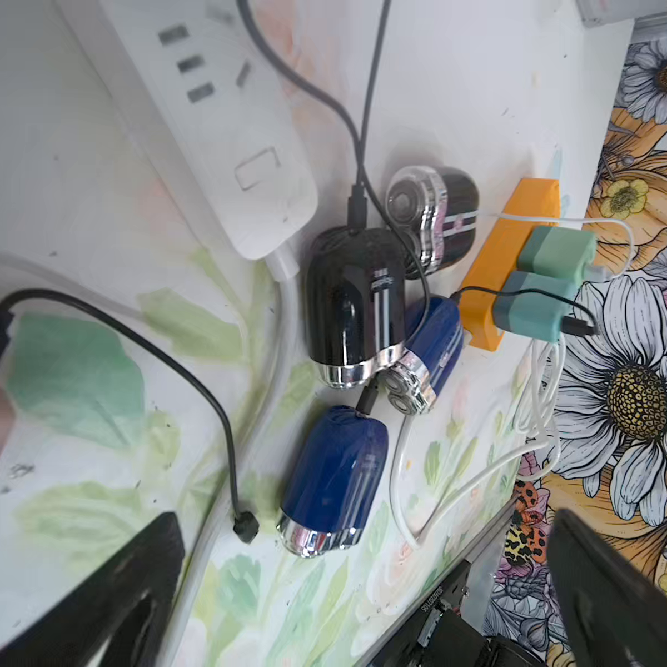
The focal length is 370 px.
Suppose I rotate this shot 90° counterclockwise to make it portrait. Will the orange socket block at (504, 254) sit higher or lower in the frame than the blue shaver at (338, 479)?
higher
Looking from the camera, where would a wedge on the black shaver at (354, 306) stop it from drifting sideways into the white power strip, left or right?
left
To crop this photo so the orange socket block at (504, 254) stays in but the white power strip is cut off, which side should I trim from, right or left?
left
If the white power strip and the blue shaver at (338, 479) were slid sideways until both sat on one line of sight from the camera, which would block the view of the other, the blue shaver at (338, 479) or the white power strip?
the white power strip
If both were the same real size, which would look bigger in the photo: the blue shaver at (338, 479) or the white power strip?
the white power strip
